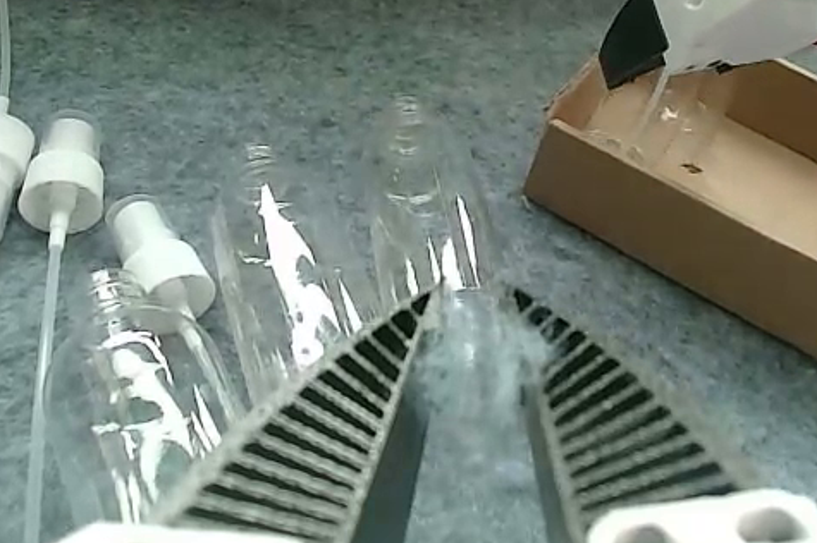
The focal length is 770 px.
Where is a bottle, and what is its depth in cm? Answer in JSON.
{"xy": [138, 396], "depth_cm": 21.5}
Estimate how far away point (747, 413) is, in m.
0.274
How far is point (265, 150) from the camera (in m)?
0.303
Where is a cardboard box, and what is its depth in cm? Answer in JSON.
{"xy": [778, 195], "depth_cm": 38.0}
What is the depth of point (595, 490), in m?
0.089
